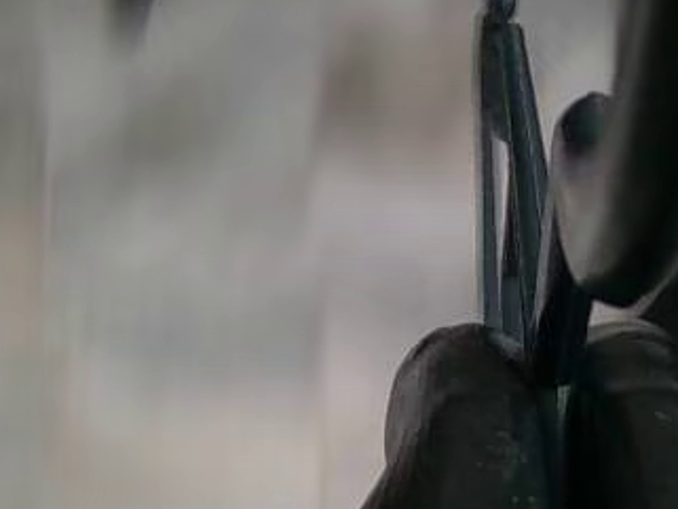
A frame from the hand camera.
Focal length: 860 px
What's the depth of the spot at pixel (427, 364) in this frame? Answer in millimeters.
About 84 mm.
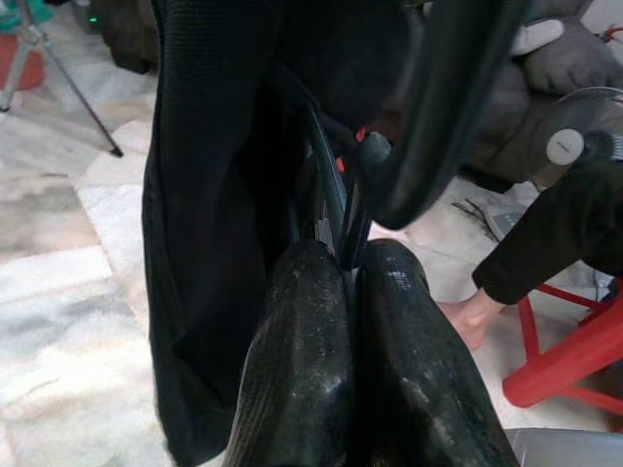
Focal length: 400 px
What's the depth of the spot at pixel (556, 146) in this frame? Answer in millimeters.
About 1221 mm.
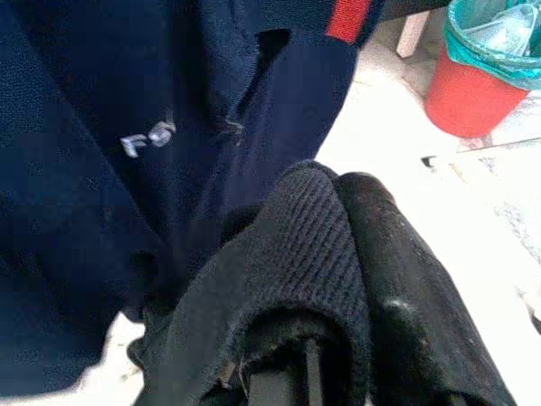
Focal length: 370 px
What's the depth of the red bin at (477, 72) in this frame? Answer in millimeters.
About 774 mm.
